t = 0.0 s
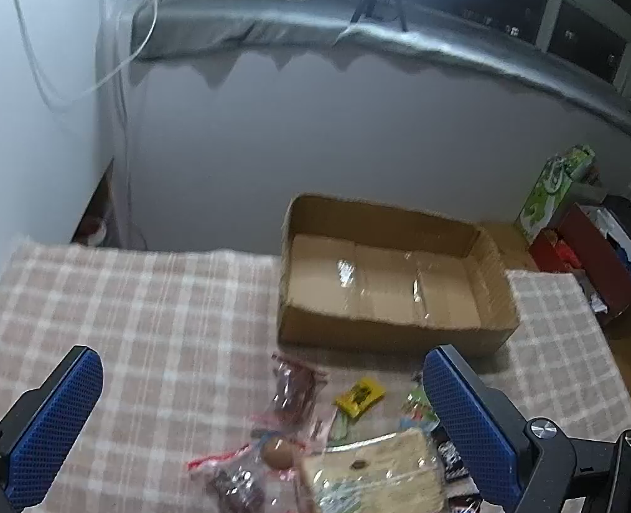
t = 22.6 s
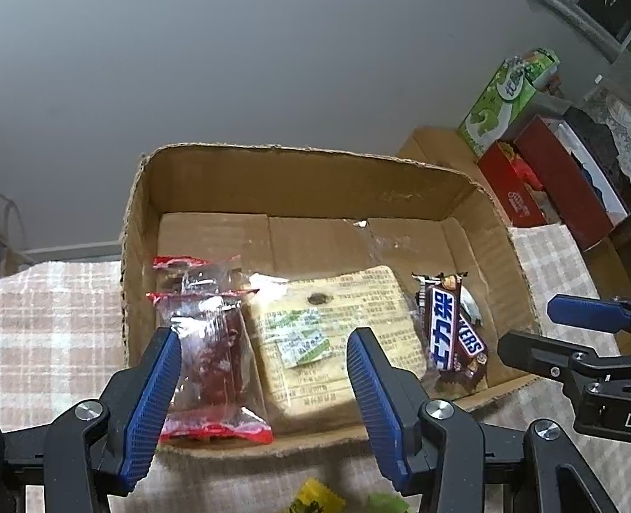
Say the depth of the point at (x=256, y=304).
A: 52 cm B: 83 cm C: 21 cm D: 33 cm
C
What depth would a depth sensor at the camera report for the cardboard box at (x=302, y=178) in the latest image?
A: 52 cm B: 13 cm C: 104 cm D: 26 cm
D
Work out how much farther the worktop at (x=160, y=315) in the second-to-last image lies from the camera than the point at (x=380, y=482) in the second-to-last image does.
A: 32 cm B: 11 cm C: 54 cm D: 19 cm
B
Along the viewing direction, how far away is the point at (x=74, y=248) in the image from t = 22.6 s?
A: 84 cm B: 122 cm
A
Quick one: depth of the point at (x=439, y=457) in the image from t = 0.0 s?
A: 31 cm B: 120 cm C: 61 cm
A
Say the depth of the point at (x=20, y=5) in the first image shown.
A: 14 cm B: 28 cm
B
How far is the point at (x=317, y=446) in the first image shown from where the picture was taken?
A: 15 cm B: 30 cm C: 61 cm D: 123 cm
B
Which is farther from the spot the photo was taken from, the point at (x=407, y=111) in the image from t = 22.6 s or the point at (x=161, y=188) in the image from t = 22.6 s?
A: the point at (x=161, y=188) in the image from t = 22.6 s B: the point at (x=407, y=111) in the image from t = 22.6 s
B
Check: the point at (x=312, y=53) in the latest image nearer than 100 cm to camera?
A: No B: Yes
B
